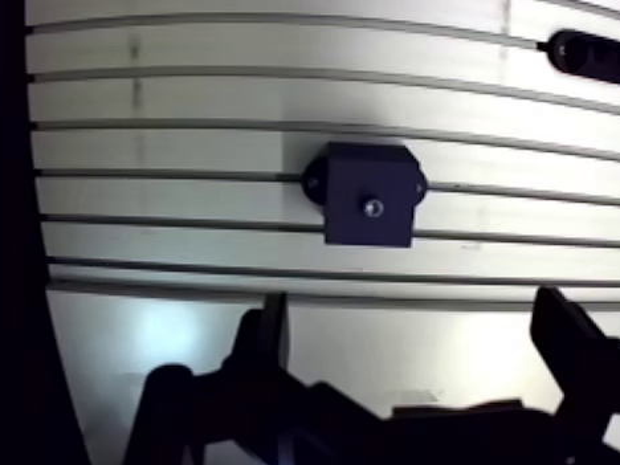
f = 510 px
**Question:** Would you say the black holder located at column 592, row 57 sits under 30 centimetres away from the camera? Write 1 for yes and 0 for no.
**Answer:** 0

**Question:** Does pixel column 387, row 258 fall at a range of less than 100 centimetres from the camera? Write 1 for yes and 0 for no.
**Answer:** 1

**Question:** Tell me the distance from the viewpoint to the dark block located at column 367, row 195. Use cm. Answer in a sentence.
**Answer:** I'd say 41.4 centimetres.

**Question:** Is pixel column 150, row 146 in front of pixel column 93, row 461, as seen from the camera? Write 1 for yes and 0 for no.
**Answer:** 1

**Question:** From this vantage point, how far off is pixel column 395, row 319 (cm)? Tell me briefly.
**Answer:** Close to 53.1 centimetres.

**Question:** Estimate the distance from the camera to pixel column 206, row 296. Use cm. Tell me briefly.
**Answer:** Somewhere near 52.3 centimetres.

